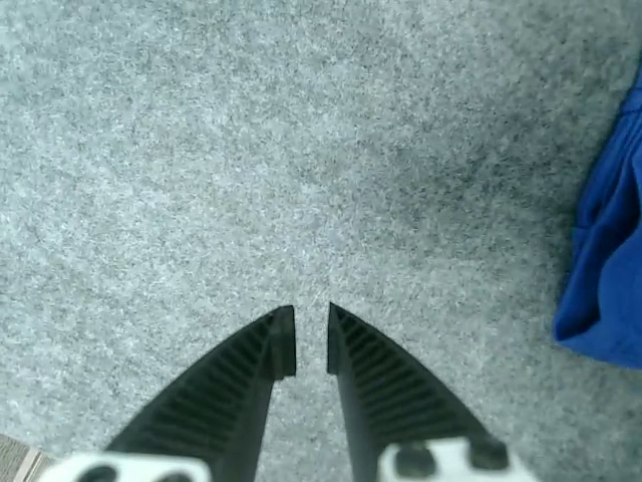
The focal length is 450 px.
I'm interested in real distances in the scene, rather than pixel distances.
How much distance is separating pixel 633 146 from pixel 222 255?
0.172 metres

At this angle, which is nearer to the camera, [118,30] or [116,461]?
[116,461]

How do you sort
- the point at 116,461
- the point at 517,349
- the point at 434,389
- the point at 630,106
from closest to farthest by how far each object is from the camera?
the point at 116,461
the point at 434,389
the point at 630,106
the point at 517,349

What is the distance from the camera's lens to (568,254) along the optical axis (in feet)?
0.662

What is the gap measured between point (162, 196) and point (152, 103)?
0.040m

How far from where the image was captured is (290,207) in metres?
0.203

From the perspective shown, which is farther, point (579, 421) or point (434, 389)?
point (579, 421)

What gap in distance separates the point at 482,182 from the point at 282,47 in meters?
0.102

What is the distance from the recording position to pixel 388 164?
19.6 centimetres

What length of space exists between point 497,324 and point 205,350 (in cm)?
14.0

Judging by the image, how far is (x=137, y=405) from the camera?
232 mm

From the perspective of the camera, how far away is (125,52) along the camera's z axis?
7.50 inches

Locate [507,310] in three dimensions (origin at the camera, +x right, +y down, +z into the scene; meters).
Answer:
(0.086, 0.031, 0.209)

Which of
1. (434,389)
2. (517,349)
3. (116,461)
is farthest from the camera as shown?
(517,349)

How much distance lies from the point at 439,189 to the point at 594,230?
0.061 meters

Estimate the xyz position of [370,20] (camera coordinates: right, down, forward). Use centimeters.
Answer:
(2.1, -8.9, 18.4)

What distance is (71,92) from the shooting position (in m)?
0.195

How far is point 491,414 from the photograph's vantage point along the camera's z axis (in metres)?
0.219

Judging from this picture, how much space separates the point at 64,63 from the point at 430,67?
0.504 feet

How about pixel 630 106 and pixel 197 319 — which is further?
pixel 197 319

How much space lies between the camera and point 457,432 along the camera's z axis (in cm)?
8.3

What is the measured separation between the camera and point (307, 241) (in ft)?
0.678

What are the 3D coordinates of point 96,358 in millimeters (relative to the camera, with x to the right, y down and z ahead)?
(-110, 58, 226)
